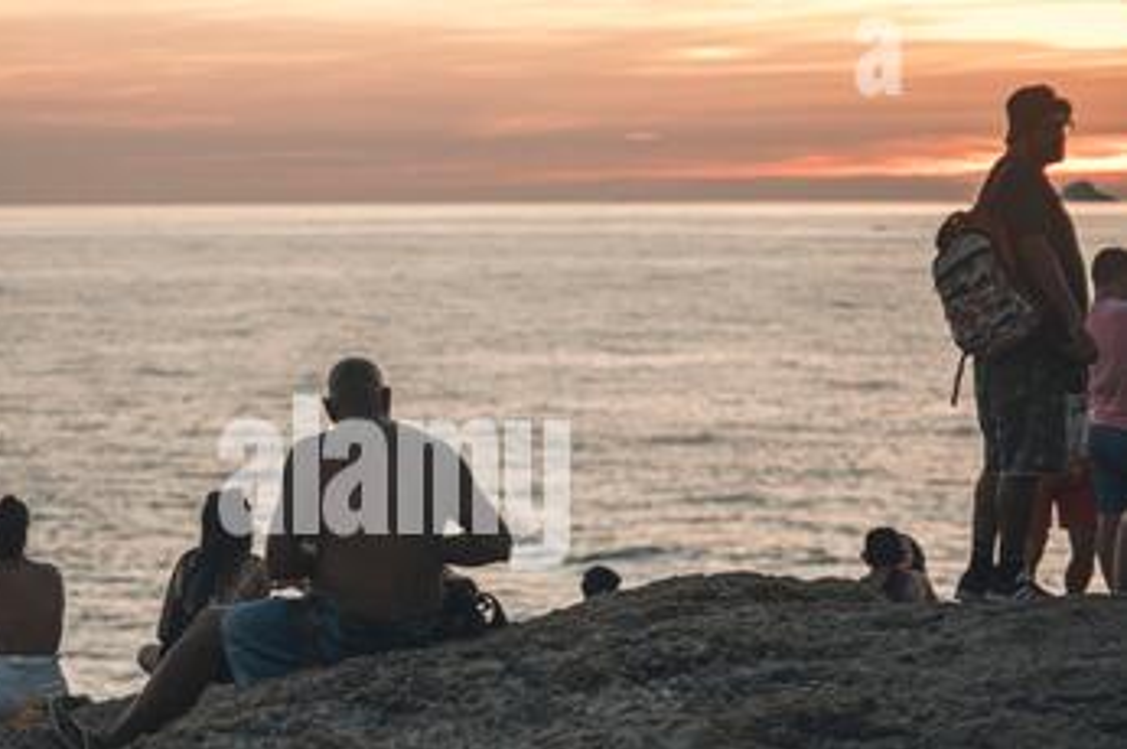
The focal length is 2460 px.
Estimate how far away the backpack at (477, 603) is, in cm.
1027.3
